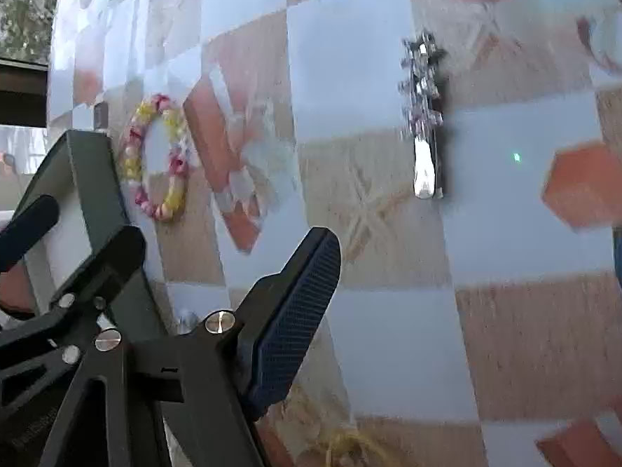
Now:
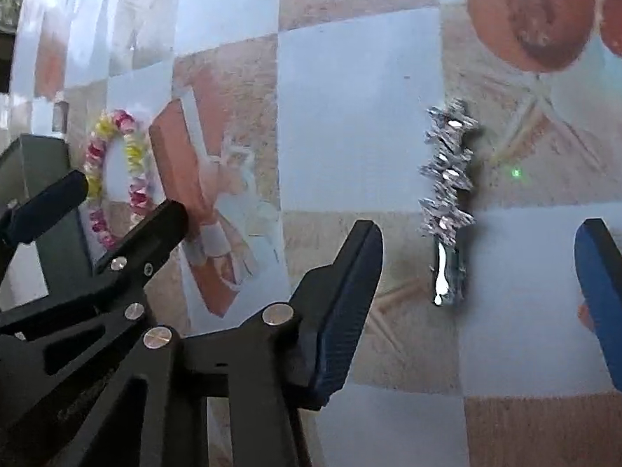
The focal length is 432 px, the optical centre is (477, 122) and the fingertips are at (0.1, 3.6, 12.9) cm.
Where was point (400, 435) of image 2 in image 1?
[404, 338]
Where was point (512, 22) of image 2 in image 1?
out of view
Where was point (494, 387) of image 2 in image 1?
[479, 276]
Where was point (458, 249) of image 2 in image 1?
[434, 147]
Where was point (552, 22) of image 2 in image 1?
out of view
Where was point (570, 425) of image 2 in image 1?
[552, 314]
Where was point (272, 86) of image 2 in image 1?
[284, 49]
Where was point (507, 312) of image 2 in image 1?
[481, 199]
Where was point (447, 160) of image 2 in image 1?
[419, 75]
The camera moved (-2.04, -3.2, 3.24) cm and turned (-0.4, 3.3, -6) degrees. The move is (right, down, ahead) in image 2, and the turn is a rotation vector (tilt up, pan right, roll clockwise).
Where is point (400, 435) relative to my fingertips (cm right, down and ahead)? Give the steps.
Match in image 1: (404, 338)
Lens distortion: too large to triangulate
Estimated depth ≈ 13.0 cm
Right of the camera ≈ -2.9 cm
Down from the camera ≈ 11.9 cm
From the fingertips = (right, down, depth) - fingertips = (-2.9, 11.9, 13.0) - (0.1, 3.6, 12.9) = (-3.0, 8.3, 0.1) cm
Would the fingertips close on that exact spot? no
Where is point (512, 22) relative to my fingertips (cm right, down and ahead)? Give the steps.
Match in image 1: out of view, so can't triangulate
Estimated depth ≈ 13.4 cm
Right of the camera = (x - centre x) · depth / focal length = (512 - 477) · 13.4 / 432 = 1.1 cm
Down from the camera = (y - centre y) · depth / focal length = (22 - 122) · 13.4 / 432 = -3.1 cm
From the fingertips = (right, down, depth) - fingertips = (1.1, -3.1, 13.4) - (0.1, 3.6, 12.9) = (1.0, -6.7, 0.5) cm
Would the fingertips close on that exact spot? no
